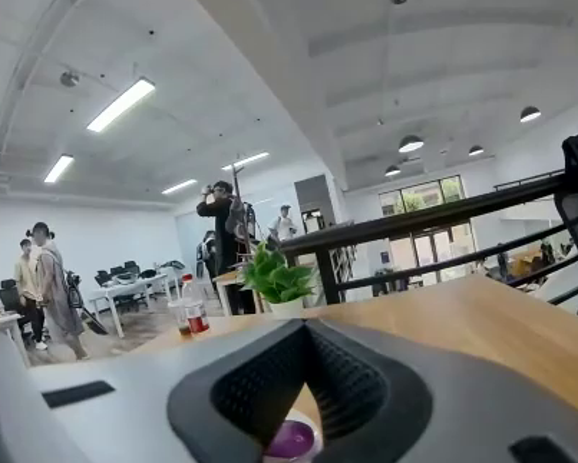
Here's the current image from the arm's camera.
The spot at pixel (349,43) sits 97.3 inches from the camera.
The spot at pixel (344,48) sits 100.7 inches from the camera.
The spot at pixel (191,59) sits 91.5 inches from the camera.
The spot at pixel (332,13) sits 75.6 inches from the camera.
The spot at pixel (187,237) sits 249.4 inches from the camera.
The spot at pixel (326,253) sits 33.5 inches from the camera.
